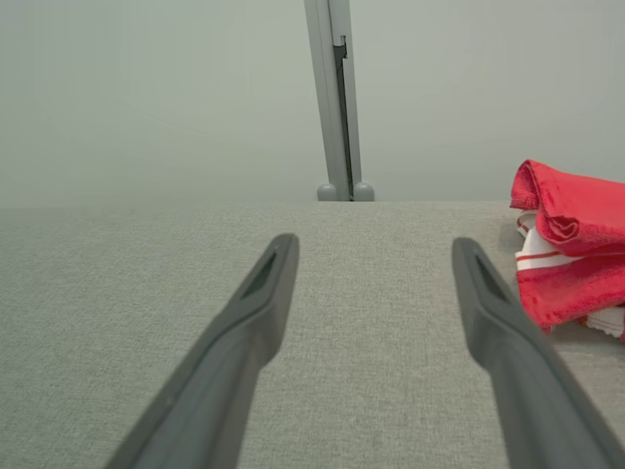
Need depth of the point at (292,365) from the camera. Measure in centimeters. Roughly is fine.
26cm
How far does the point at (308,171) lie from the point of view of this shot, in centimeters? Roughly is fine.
76cm
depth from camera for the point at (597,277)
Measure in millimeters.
219mm
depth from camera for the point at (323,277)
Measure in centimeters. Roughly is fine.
33cm
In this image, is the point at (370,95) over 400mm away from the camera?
yep
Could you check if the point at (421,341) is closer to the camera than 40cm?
yep
